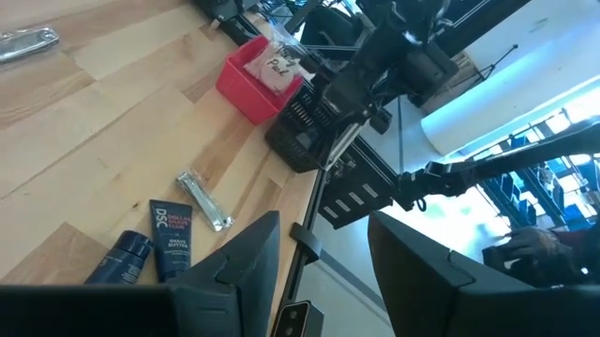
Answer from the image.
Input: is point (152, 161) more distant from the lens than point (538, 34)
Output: No.
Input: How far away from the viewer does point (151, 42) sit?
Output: 0.426 metres.
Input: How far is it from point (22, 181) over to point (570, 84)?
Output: 4.704 metres.
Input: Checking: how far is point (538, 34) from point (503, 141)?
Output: 1.358 metres.
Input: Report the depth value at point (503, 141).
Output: 4.156 metres.
